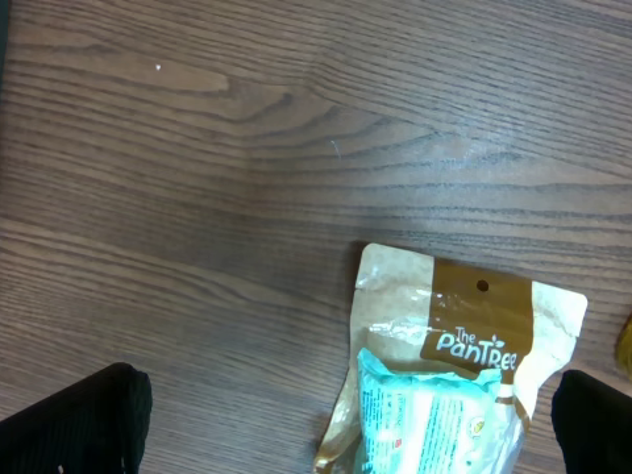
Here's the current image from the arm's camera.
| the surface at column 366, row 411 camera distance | 0.23 meters |
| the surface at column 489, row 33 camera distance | 0.25 meters |
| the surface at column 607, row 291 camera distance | 0.26 meters |
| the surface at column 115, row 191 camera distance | 0.28 meters |
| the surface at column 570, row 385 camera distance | 0.09 meters |
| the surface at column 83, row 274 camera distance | 0.29 meters |
